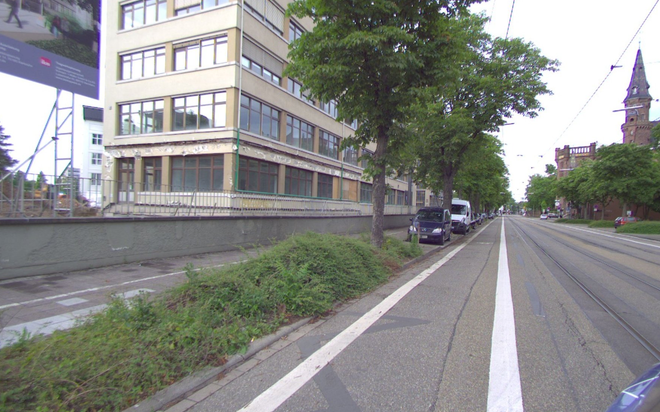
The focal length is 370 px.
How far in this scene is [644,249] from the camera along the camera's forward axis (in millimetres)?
16379

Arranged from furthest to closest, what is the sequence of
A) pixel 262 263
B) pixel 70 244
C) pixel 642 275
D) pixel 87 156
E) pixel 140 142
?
1. pixel 87 156
2. pixel 140 142
3. pixel 642 275
4. pixel 70 244
5. pixel 262 263

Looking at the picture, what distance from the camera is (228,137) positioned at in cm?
2461

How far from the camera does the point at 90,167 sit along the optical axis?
77.1 meters

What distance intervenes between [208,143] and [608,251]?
2302 centimetres

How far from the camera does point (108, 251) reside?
7640 mm

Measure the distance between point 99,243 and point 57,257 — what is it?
789mm

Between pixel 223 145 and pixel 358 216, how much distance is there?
10.6m

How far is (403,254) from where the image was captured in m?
11.0

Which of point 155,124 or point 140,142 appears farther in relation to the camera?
point 155,124

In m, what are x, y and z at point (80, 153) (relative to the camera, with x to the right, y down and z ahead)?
(-50.40, -10.33, 76.10)

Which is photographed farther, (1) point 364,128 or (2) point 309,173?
(2) point 309,173

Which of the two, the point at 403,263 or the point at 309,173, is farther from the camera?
the point at 309,173

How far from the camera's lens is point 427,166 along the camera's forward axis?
66.8 ft

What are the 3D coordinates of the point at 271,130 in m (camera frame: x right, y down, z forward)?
(-5.36, -6.67, 34.12)

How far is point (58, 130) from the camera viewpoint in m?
7.76

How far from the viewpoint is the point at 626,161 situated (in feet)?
145

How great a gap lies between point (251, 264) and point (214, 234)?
4.47 metres

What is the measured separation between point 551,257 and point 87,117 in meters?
88.0

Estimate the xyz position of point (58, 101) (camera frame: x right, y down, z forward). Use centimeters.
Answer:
(-557, -206, 775)

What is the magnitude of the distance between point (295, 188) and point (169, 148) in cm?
1271

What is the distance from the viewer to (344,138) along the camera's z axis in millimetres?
11162

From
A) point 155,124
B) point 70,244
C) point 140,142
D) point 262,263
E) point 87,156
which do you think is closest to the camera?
point 262,263
